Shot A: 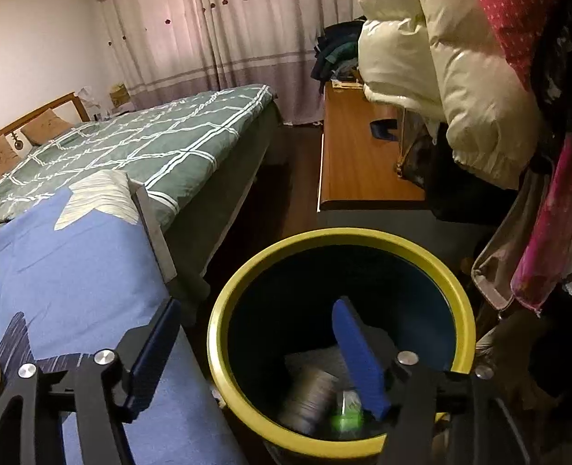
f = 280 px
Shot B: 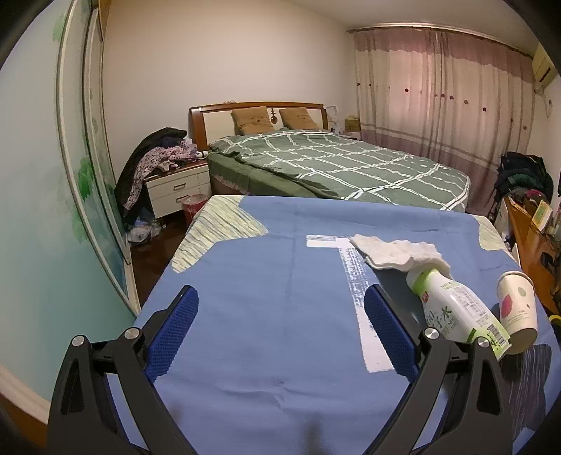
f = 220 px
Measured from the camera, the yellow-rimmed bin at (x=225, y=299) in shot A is 26 cm away.
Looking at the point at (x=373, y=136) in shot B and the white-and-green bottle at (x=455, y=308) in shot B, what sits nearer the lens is the white-and-green bottle at (x=455, y=308) in shot B.
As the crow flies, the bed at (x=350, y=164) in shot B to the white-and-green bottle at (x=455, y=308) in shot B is 149 cm.
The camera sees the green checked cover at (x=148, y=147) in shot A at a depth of 115 cm.
